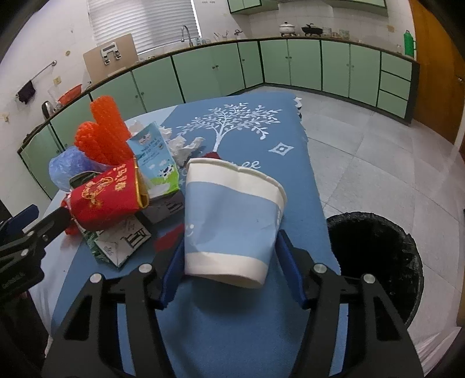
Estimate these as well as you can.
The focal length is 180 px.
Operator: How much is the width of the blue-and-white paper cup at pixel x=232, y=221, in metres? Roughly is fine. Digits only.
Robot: 0.06
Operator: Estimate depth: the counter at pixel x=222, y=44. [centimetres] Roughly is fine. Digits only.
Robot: 156
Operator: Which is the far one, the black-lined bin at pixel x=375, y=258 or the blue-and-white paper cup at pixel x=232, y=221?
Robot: black-lined bin
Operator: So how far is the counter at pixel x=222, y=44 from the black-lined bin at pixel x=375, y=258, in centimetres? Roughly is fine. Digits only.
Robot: 231
